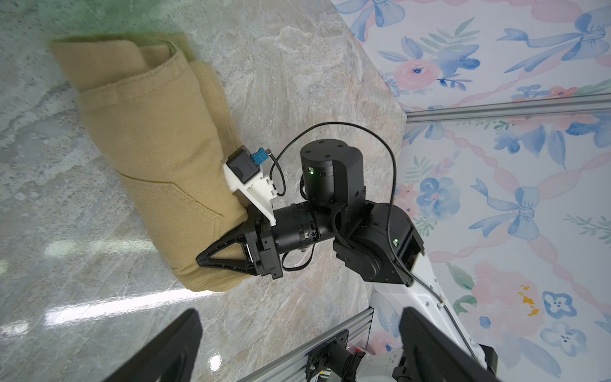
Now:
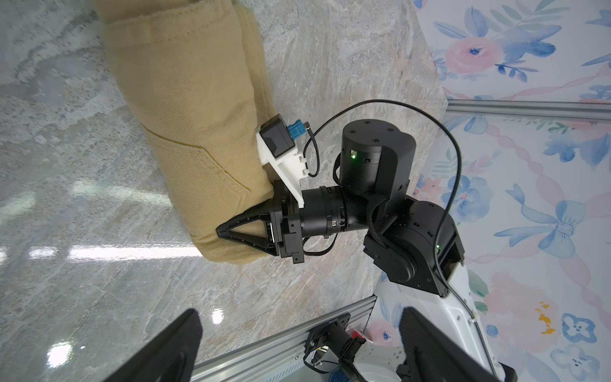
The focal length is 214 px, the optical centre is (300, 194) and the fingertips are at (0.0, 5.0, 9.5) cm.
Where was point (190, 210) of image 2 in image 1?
[168, 243]
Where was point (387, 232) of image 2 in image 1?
[352, 235]
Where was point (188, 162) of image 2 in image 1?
[161, 197]
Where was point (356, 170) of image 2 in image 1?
[317, 184]
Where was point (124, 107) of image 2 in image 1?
[99, 157]
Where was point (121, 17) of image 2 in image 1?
[92, 87]
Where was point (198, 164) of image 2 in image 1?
[170, 198]
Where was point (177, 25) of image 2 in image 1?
[140, 87]
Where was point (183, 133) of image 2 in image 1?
[153, 173]
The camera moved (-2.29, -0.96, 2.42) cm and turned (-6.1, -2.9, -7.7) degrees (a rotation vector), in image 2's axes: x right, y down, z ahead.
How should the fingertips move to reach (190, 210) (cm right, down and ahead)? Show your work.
In image 1: (168, 243)
Lens distortion: small
Without the rotation = (168, 243) rotated by (6.1, 2.9, 7.7) degrees = (181, 202)
Shift in x = 181 - 190 = -9 px, too small to triangulate
Depth ≈ 21.1 cm
Right of the camera = (x - centre x) * depth / focal length = (190 - 300) * 21.1 / 214 = -10.8 cm
Down from the camera = (y - centre y) * depth / focal length = (210 - 194) * 21.1 / 214 = 1.6 cm
Offset = (right, down, depth) - fingertips = (-10.8, 1.6, 21.1) - (0.0, 5.0, 9.5) = (-10.8, -3.4, 11.6) cm
Between the fingers? no
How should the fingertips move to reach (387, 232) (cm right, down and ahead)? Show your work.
In image 1: (352, 235)
Lens distortion: small
Without the rotation = (352, 235) rotated by (6.1, 2.9, 7.7) degrees = (358, 219)
Shift in x = 358 - 387 = -29 px
Pixels from centre = 358 - 300 = 58 px
Depth = (focal length * move right - pixels from centre * move ahead) / shift = (214 * (-2.29) - 58 * 2.42) / (-29) = (-490.06 - 140.36) / (-29) = -630.42 / (-29) = 21.7 cm
Right of the camera ≈ 8.8 cm
Down from the camera ≈ 3.6 cm
Offset = (right, down, depth) - fingertips = (8.8, 3.6, 21.7) - (0.0, 5.0, 9.5) = (8.8, -1.4, 12.2) cm
Between the fingers? no
